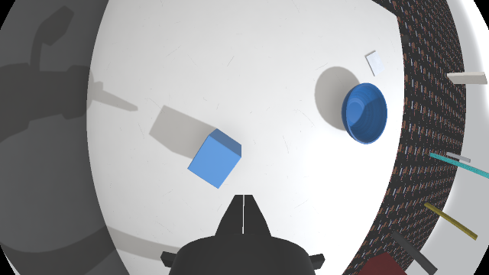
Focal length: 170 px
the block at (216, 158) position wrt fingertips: Left by 3.6 cm, then up by 1.0 cm, then forward by 7.3 cm
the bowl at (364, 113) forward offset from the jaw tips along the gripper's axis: 15.6 cm
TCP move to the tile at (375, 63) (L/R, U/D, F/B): Right by 29.1 cm, then up by 18.5 cm, then forward by 16.5 cm
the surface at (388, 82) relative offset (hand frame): Right by 34.0 cm, then up by 14.9 cm, then forward by 16.8 cm
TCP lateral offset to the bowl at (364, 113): Right by 25.0 cm
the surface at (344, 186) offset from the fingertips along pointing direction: 15.0 cm
